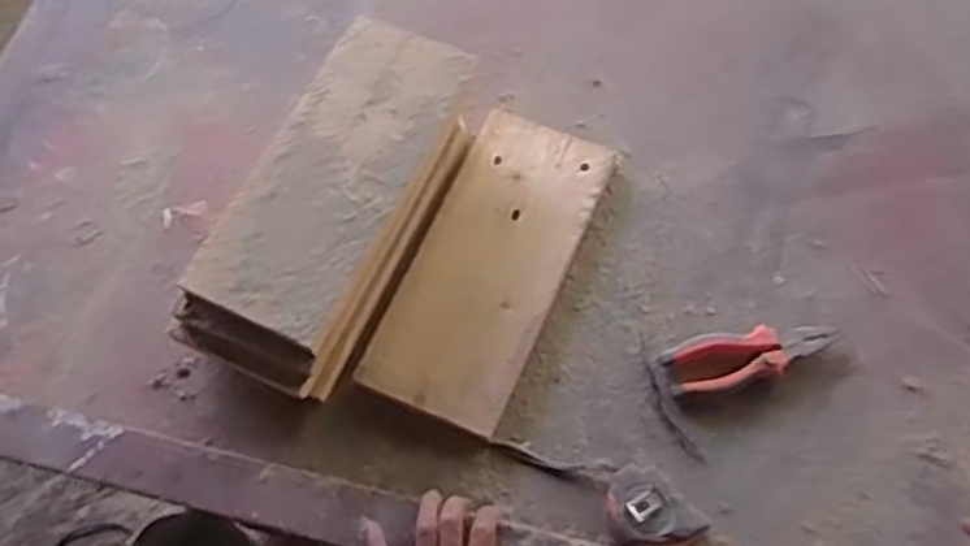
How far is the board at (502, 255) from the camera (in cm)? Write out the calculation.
Edges: (550, 128), (421, 410)
True size across the line of sight ≈ 30.3 cm
Apparent size = √((550 − 421)² + (410 − 128)²) = 310 px
Focal length ≈ 900 px
Distance from the camera = focal length × true size / apparent size = 900 × 30.3 / 310 = 88.0 cm
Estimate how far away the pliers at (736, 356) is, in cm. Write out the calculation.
Edges: (658, 363), (838, 333)
True size across the line of sight ≈ 16.7 cm
Apparent size = √((838 − 658)² + (363 − 333)²) = 182 px
Distance from the camera = focal length × true size / apparent size = 900 × 16.7 / 182 = 82.6 cm
